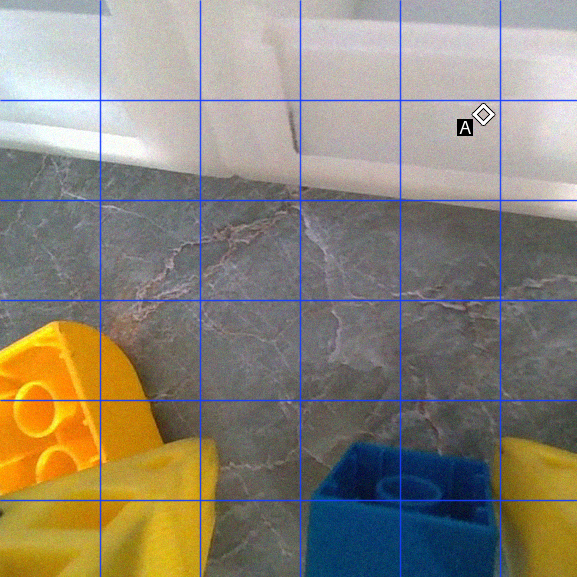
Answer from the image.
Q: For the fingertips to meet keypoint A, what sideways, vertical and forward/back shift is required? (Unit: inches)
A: 0.7 inches to the right, 2.6 inches up, 0.1 inches forward.
